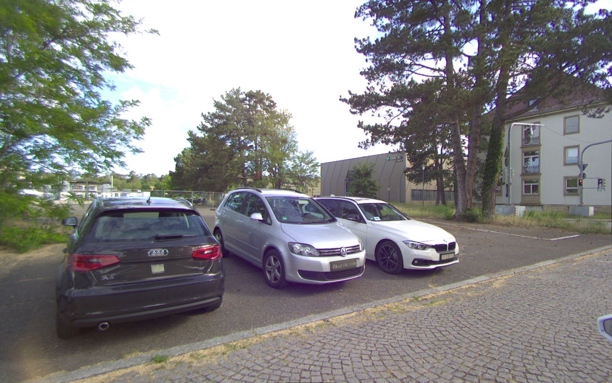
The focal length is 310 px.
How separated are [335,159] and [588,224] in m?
62.0

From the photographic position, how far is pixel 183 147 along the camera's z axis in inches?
2893

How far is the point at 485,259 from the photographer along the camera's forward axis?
25.1 ft

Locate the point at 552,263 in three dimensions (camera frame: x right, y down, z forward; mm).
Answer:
(6010, 1648, 7720)

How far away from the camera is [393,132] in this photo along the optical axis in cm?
1636

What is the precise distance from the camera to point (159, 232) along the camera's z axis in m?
3.48

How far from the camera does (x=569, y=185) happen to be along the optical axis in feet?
130

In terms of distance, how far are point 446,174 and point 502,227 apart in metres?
27.5

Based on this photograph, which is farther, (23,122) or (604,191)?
(604,191)

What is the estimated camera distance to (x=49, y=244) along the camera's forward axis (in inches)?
306

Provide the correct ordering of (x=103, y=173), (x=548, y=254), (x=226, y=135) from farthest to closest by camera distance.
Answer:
(x=226, y=135), (x=103, y=173), (x=548, y=254)

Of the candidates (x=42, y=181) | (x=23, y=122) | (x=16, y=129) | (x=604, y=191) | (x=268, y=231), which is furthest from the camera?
(x=604, y=191)

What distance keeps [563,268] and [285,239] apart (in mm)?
6445

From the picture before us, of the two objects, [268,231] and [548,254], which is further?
[548,254]

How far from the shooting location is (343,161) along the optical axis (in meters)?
72.3

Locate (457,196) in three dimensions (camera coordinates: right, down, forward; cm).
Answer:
(915, 13, 1928)

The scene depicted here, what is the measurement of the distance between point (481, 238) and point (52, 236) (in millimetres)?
12937

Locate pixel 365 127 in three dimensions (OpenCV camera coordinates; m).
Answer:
(2.97, -3.33, 16.42)

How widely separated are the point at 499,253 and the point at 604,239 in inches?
257

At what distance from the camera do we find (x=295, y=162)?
4587cm

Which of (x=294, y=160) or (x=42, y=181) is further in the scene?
(x=294, y=160)

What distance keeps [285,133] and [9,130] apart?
123ft

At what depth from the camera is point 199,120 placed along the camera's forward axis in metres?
48.5
